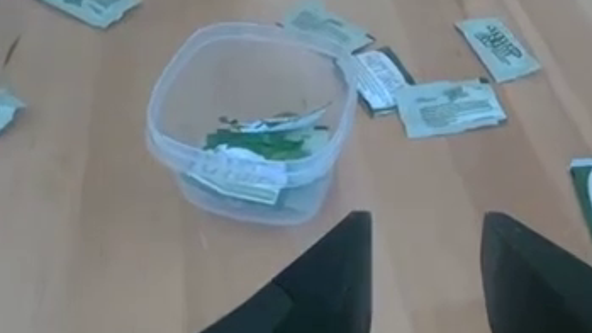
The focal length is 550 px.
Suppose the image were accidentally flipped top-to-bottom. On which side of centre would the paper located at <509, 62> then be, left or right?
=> right
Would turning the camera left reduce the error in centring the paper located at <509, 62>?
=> no
